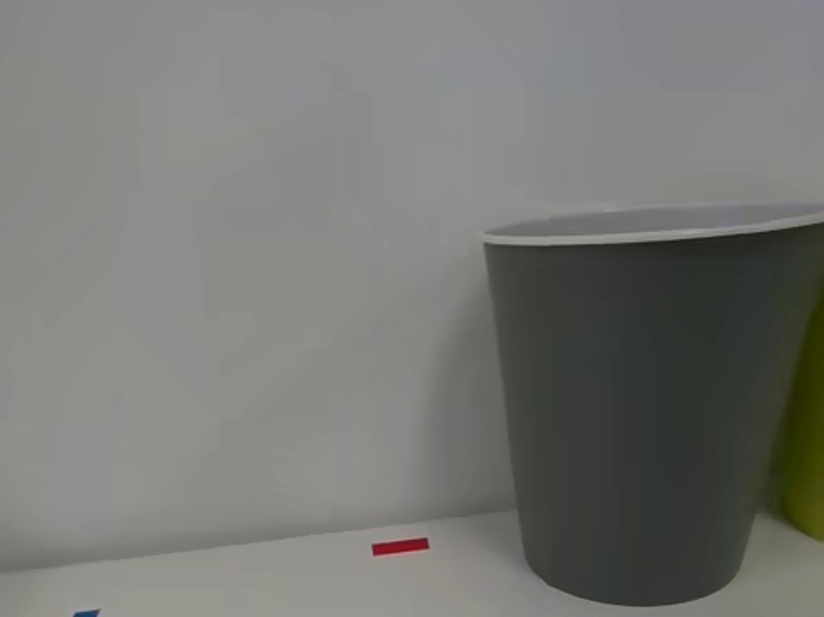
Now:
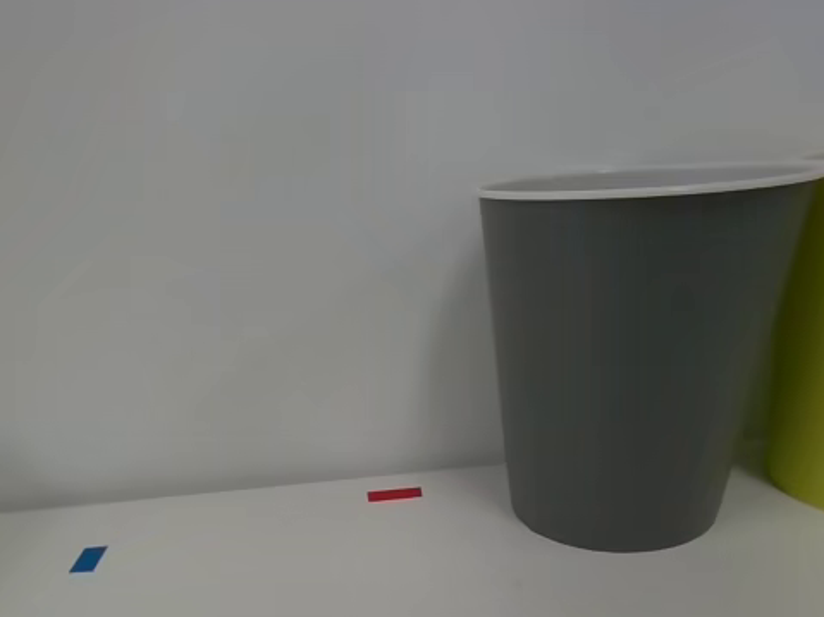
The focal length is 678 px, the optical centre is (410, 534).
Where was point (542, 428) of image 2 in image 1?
[555, 479]
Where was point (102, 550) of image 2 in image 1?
[94, 614]
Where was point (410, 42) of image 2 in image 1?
[408, 91]
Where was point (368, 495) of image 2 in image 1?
[373, 548]
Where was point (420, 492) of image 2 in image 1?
[427, 544]
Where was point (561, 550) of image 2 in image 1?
[578, 605]
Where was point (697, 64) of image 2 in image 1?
[700, 106]
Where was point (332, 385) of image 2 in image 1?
[334, 435]
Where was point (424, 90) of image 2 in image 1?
[423, 138]
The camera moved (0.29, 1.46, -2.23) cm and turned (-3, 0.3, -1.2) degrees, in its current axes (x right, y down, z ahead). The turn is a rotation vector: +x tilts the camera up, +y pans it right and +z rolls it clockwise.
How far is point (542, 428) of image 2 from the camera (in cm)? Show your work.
In image 1: (555, 479)
Lens distortion: small
Corrected for the turn = (555, 479) rotated by (3, -0.3, 1.2) degrees = (554, 446)
Disparity in y = 446 − 428 = 18 px
Pixels from centre = 446 − 534 = -88 px
Depth = (focal length × move down − pixels from centre × move ahead) / disparity = (678 × 1.46 − (-88) × (-2.23)) / 18 = (989.88 − 196.24) / 18 = 793.64 / 18 = 44.1 cm
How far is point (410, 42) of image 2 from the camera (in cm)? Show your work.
In image 1: (408, 91)
Lens distortion: small
Corrected for the turn = (408, 91) rotated by (3, -0.3, 1.2) degrees = (414, 39)
Disparity in x = 414 − 410 = 4 px, too small to triangulate
Depth ≈ 46.2 cm
